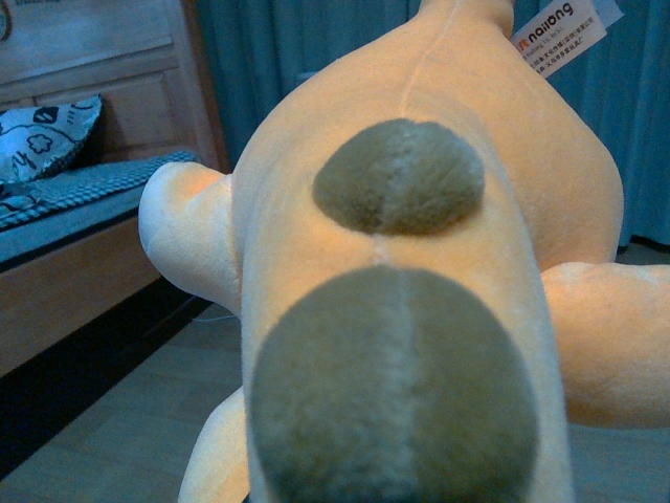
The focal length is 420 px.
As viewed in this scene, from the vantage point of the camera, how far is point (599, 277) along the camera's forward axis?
9.6 centimetres

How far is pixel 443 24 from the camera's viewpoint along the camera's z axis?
0.131 metres

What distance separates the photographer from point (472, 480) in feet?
0.173

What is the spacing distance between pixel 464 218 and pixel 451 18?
0.098 metres

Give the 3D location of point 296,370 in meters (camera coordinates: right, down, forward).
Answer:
(-0.006, 0.017, 0.062)

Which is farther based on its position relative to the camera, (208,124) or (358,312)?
(208,124)

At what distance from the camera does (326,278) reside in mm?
69

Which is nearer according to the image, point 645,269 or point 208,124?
point 645,269

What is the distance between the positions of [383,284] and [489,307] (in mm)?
18

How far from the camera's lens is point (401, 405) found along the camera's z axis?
0.055 metres

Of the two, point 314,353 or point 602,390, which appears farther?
point 602,390

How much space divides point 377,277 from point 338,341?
0.039 ft

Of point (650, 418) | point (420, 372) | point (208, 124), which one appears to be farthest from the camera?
point (208, 124)

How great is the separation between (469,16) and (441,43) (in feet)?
0.093

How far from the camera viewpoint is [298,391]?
0.197 ft

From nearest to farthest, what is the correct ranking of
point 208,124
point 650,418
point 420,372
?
point 420,372
point 650,418
point 208,124

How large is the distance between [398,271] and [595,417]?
0.215 feet

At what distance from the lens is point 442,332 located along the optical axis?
2.40 inches

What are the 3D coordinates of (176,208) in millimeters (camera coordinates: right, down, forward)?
(-49, -15, 129)

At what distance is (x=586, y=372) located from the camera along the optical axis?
90 millimetres

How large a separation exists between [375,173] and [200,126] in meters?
1.165

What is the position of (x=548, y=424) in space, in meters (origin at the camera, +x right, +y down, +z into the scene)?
(0.033, 0.026, 0.064)

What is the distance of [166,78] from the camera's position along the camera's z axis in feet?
3.561
